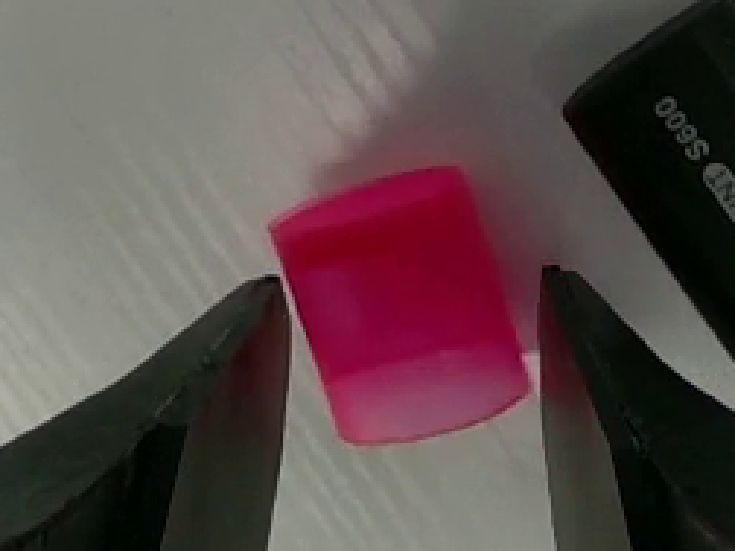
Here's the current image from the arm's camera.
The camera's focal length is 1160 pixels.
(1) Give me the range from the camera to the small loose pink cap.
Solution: about 6in
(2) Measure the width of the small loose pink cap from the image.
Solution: about 1in
